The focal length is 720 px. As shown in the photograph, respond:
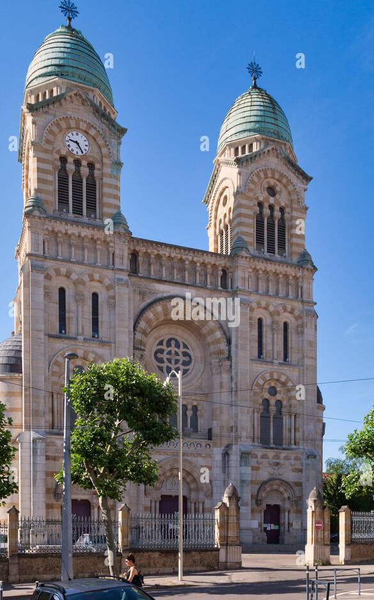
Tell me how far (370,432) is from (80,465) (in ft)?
45.9

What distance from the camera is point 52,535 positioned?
3197cm

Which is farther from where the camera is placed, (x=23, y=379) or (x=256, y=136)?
(x=256, y=136)

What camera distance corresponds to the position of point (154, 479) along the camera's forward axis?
95.9 ft

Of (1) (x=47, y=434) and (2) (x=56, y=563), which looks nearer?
(2) (x=56, y=563)

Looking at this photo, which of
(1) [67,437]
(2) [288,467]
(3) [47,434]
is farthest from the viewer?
(2) [288,467]

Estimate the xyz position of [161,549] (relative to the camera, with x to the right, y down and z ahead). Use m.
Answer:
(-1.12, 10.76, 30.47)

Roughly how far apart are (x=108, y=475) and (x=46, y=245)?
19.4 meters

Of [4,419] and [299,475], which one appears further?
[299,475]

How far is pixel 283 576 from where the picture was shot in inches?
1171

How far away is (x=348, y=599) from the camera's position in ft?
66.8

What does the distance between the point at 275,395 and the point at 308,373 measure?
2.95 meters

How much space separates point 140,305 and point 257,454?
1256 centimetres

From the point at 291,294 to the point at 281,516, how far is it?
51.0 feet

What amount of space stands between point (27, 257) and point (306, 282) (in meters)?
20.1

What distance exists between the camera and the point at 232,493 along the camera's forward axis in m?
32.7

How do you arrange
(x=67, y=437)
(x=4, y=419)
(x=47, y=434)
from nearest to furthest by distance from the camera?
(x=67, y=437), (x=4, y=419), (x=47, y=434)

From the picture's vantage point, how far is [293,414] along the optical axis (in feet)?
161

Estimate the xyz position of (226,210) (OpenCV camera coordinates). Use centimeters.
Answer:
(294, -670, 5412)

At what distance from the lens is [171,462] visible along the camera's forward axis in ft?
147

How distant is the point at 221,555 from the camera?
32.0 m

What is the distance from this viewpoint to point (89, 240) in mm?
45355

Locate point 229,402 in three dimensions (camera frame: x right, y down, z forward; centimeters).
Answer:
(284, 683, 4782)
